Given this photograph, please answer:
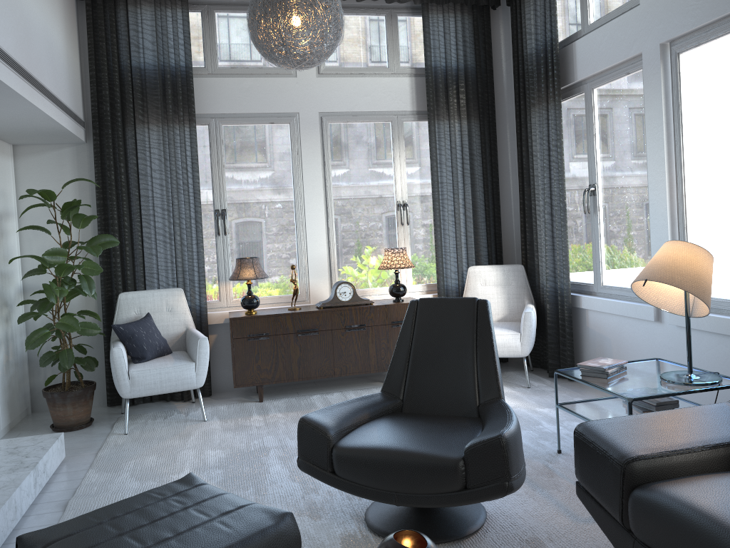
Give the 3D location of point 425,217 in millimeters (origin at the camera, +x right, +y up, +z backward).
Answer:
(495, 249, -5130)

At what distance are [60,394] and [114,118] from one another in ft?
6.26

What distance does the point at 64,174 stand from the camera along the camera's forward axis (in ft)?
14.8

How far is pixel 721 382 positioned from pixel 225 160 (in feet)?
11.6

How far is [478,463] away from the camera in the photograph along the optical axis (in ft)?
6.88

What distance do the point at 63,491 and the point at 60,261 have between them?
1.35 m

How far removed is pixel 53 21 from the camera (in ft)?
12.3

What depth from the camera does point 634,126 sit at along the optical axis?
3.87 m

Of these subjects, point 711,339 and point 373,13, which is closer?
point 711,339

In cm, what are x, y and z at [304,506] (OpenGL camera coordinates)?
(-26, -108, -265)

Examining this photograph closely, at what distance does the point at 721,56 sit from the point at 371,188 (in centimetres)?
259

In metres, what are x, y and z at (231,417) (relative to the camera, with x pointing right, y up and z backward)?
(-0.86, -1.08, -4.05)

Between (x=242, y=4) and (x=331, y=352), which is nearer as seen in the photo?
(x=331, y=352)

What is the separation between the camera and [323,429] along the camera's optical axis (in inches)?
92.7

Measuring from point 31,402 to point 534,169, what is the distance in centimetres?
403

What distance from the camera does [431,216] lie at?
514cm

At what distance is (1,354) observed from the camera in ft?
13.0

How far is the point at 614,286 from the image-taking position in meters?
4.13

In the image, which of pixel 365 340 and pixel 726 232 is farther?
pixel 365 340

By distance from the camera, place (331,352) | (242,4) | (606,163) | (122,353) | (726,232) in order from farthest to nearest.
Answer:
1. (242,4)
2. (331,352)
3. (606,163)
4. (122,353)
5. (726,232)

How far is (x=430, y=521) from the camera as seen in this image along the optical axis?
2.34m

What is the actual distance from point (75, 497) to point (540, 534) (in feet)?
6.66

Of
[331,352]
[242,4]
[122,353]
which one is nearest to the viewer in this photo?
[122,353]
